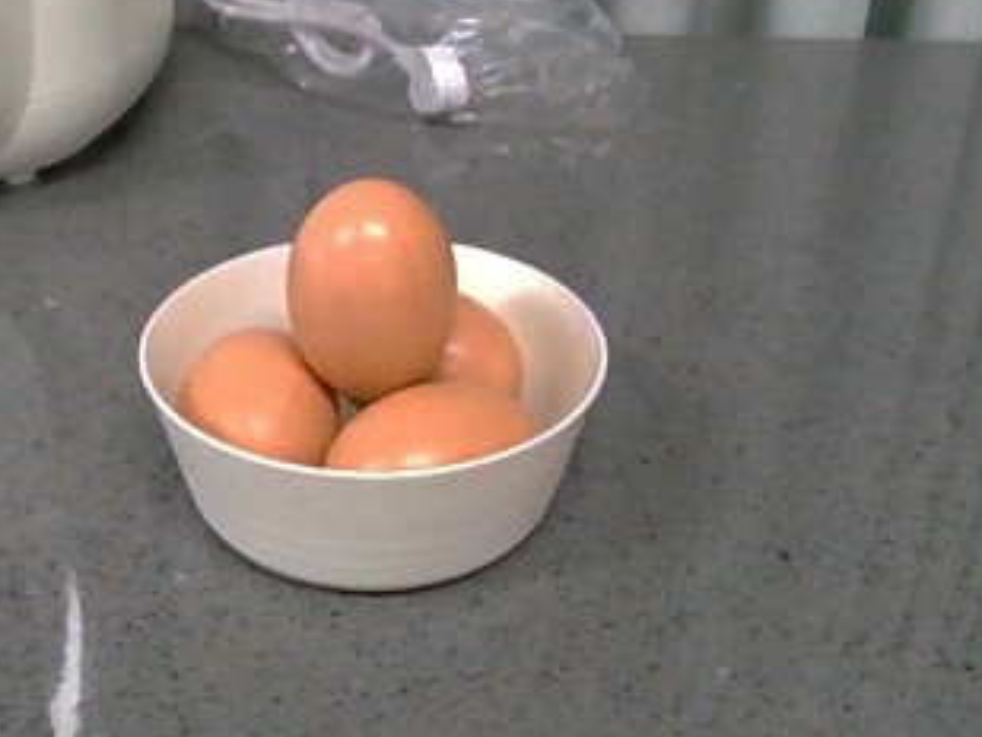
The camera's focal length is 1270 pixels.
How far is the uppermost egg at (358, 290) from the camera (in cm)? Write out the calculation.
Actual size: about 4.2 cm
Opposite edges: (287, 290), (456, 290)
Size in the image = 456 - 287 = 169 px
Depth = focal length * actual size / size in the image = 1270 * 4.2 / 169 = 31.6 cm
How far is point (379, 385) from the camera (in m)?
0.325
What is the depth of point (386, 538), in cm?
29.4
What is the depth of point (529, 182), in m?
0.542
